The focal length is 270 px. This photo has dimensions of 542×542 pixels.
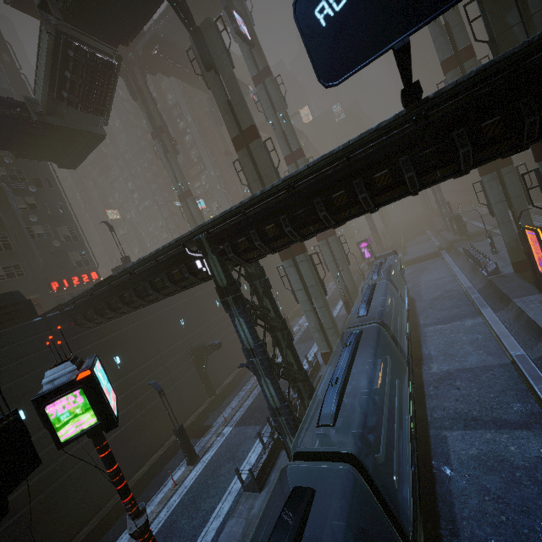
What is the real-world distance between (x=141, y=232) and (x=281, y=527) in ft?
242

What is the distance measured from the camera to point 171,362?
2289 centimetres

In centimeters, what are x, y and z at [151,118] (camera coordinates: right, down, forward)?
(-1556, -1974, 3519)

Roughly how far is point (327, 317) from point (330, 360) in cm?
364

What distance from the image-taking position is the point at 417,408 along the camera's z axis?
15211mm

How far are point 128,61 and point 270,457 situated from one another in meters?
45.8

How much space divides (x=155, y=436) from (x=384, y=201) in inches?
872

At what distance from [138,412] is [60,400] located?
53.1ft

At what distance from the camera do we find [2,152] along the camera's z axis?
26.2 metres

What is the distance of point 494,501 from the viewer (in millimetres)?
9664

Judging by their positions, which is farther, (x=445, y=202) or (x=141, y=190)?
(x=141, y=190)

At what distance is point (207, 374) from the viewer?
24656 millimetres

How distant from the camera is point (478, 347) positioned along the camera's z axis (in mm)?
18141

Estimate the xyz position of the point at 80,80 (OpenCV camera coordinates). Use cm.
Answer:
(-1371, -1365, 1945)

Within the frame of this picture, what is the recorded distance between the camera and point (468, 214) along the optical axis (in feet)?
214

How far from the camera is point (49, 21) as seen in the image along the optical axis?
58.0 ft

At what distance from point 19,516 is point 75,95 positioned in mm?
25902

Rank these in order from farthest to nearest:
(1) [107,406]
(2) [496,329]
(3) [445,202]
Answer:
(3) [445,202] > (2) [496,329] > (1) [107,406]

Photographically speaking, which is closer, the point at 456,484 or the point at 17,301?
the point at 456,484

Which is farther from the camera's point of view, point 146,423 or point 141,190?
point 141,190

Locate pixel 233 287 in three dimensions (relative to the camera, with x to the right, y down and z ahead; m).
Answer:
(-1.63, 0.71, 11.70)

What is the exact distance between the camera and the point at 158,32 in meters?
34.4

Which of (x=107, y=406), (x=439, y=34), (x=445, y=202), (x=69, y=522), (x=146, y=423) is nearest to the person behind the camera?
(x=107, y=406)
